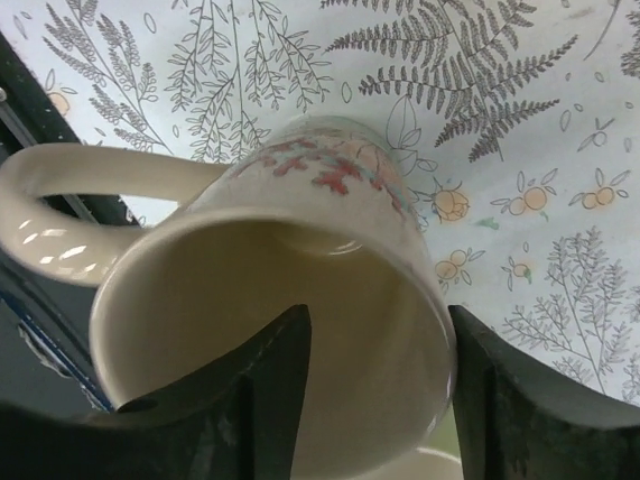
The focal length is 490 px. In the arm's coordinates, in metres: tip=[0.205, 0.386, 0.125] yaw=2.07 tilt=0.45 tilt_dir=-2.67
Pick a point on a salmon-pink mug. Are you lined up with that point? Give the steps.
Salmon-pink mug: at (303, 242)
Going straight down, the gripper lands at: (375, 200)
Gap right in the picture ≈ -0.036 m
Gap up in the picture ≈ -0.019 m
Picture right, in the arm's axes = (cos(yaw), sin(yaw)) = (cos(2.07), sin(2.07)) = (-0.479, 0.878)
Picture up, in the arm's axes = (-sin(yaw), cos(yaw)) = (-0.878, -0.479)
Move = gap right × picture right + gap up × picture up = -0.036 × (-0.479, 0.878) + (-0.019) × (-0.878, -0.479) = (0.034, -0.023) m
Goal = tip + move = (0.205, 0.386) + (0.034, -0.023) = (0.239, 0.363) m
Distance to move = √(0.034² + (-0.023)²) = 0.041 m
Lined up (within 0.02 m)? 0.041 ≥ 0.02, so no
